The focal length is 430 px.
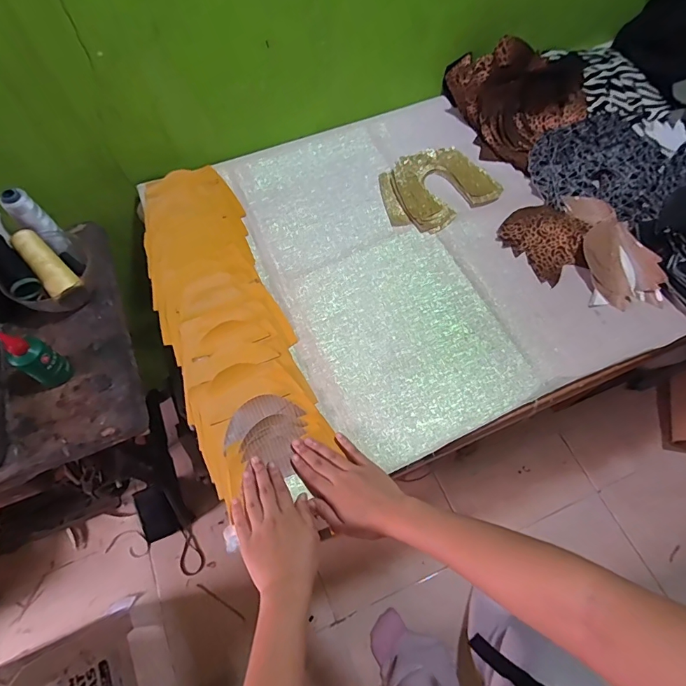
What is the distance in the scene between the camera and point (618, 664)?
0.286 m

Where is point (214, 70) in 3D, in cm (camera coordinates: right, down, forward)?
(-19.1, -40.6, 64.0)

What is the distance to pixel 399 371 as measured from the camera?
0.598 metres

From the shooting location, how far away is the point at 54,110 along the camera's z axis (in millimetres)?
614

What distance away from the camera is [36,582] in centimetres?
116.7

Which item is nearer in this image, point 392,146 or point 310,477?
point 310,477

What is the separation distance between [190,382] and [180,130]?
42.5 centimetres

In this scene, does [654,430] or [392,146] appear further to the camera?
[654,430]

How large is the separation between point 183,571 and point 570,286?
115.7 cm

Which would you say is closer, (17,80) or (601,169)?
(17,80)

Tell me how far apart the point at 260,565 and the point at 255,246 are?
0.464m

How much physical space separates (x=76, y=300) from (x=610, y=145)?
912mm

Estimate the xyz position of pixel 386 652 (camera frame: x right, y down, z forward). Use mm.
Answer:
(109, 773, 1075)

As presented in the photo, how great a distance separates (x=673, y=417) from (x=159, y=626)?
155.6cm

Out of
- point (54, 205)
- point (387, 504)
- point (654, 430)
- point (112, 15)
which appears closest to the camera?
point (387, 504)

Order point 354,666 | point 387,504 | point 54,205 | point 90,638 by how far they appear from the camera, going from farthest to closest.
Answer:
point 354,666, point 90,638, point 54,205, point 387,504

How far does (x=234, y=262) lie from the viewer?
0.671m

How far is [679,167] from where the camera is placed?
708 mm

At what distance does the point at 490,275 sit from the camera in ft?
2.191

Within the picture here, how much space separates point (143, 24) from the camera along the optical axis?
56.1 cm

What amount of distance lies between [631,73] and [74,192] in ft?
3.370

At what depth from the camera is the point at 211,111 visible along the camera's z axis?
27.22 inches

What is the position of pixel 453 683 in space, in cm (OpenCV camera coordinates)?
(23.9, 73.9, 93.3)
